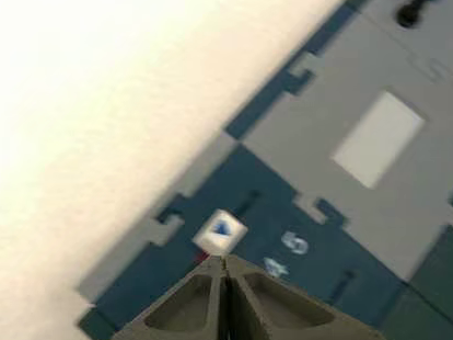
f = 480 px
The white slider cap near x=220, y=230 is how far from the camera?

202 mm

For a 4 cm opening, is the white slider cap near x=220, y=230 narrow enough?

yes

